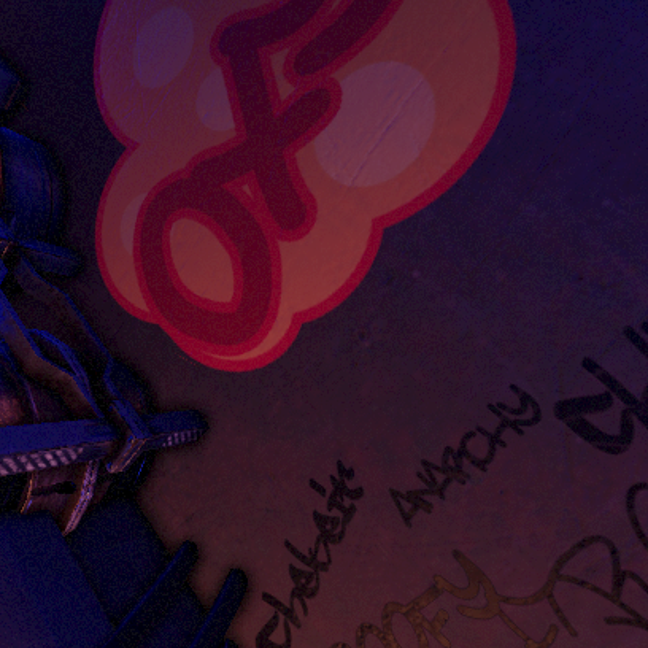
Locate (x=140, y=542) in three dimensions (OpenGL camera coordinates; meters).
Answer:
(-1.54, -1.83, -3.97)

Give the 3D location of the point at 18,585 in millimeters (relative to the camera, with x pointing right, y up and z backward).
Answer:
(-1859, -1591, -2769)

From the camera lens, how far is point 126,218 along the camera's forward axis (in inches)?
183

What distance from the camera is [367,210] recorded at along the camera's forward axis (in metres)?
3.72

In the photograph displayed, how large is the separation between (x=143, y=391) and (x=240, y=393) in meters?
0.97

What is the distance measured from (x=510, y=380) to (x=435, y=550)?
3.88 feet

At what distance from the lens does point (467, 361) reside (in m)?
3.36

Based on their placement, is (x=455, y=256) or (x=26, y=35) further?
(x=26, y=35)

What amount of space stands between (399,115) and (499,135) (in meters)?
0.68

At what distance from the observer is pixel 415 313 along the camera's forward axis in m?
3.52

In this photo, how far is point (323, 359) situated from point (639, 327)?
1.86 meters

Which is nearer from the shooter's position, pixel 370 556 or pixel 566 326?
pixel 566 326

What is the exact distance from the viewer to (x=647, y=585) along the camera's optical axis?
2.90 metres

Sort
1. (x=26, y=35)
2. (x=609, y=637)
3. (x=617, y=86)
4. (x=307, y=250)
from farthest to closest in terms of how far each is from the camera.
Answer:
(x=26, y=35), (x=307, y=250), (x=617, y=86), (x=609, y=637)

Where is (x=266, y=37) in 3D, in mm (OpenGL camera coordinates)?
(-494, 2274, -4195)

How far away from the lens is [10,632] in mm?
2623

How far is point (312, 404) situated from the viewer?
3737 mm

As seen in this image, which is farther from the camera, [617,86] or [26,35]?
[26,35]

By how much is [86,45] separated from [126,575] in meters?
5.05

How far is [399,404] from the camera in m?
3.49

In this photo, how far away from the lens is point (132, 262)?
4.56 m

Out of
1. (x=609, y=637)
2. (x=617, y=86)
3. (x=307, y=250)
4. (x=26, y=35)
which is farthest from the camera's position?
(x=26, y=35)

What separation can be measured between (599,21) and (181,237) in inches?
124
